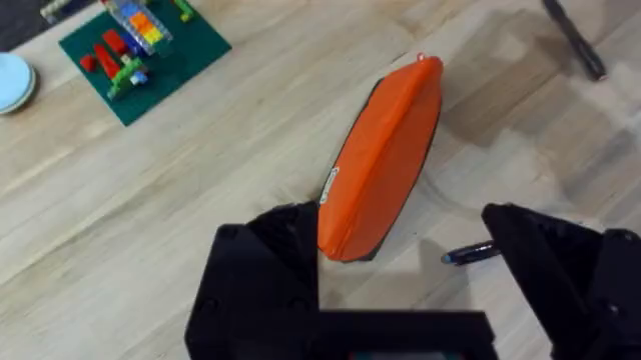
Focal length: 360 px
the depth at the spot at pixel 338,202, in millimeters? Approx. 325 mm
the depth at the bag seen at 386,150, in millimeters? Approx. 313 mm
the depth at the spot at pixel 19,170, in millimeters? Approx. 422 mm
